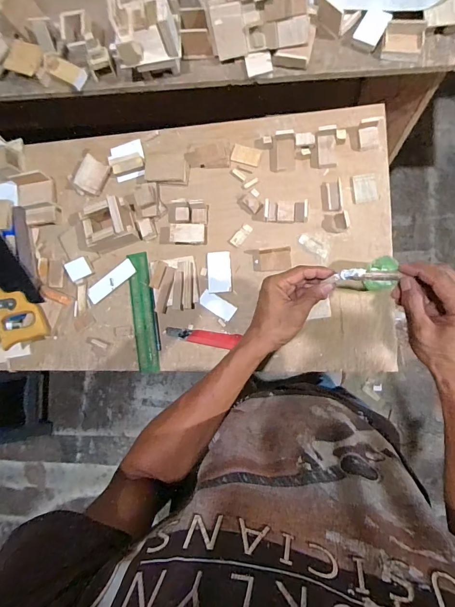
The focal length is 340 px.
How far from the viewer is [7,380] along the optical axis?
4.559 feet

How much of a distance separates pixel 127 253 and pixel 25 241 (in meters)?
0.234

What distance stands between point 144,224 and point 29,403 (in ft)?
3.932

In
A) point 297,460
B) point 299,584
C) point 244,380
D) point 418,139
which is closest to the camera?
point 299,584

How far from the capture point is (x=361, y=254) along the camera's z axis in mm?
671

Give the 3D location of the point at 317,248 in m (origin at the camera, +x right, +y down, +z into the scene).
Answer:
(0.181, -0.111, 0.688)

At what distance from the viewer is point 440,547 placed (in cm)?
25.2

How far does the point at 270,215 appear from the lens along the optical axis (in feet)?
2.285

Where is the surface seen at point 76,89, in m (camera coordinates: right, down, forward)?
(-0.337, -0.480, 0.765)

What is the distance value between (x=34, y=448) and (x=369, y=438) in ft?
5.353

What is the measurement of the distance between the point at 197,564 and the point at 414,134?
5.624 ft

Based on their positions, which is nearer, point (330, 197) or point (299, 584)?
point (299, 584)

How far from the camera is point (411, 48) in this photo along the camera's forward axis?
26.20 inches

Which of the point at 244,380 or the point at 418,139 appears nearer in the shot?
the point at 244,380

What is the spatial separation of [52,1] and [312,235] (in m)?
0.776

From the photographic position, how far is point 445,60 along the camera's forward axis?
672mm

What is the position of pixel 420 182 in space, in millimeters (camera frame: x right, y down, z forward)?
(830, -521, 1469)

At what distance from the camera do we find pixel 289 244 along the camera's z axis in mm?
694

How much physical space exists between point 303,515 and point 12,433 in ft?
5.396

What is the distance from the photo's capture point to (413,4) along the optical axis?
25.34 inches

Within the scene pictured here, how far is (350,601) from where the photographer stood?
0.208 metres

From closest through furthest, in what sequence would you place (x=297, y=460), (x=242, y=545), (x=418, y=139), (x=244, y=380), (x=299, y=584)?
1. (x=299, y=584)
2. (x=242, y=545)
3. (x=297, y=460)
4. (x=244, y=380)
5. (x=418, y=139)

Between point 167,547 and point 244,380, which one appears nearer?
point 167,547
